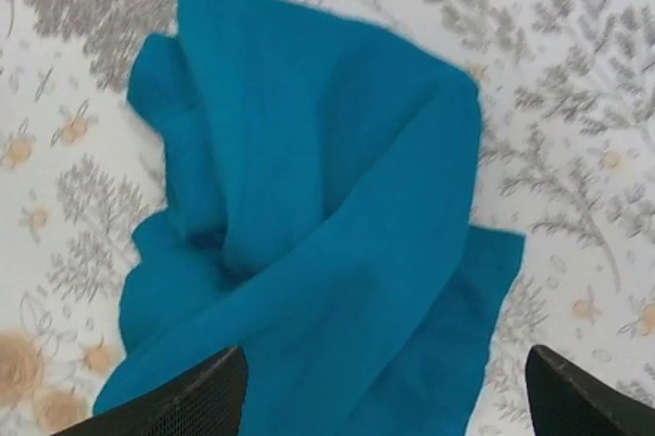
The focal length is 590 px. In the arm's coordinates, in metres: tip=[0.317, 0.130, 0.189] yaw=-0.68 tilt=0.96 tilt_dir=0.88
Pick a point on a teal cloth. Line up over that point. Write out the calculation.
Teal cloth: pixel (311, 242)
Where the gripper would land: (385, 348)
Gap right in the picture ≈ -0.033 m
Gap up in the picture ≈ 0.048 m
Picture right, in the arm's axes = (cos(yaw), sin(yaw)) = (cos(-0.68), sin(-0.68)) = (0.778, -0.629)
Picture up, in the arm's axes = (-sin(yaw), cos(yaw)) = (0.629, 0.778)
Move = gap right × picture right + gap up × picture up = -0.033 × (0.778, -0.629) + 0.048 × (0.629, 0.778) = (0.005, 0.058) m
Goal = tip + move = (0.317, 0.130) + (0.005, 0.058) = (0.322, 0.188) m
Distance to move = √(0.005² + 0.058²) = 0.058 m
Lined up before moving (within 0.02 m)? 0.058 ≥ 0.02, so no
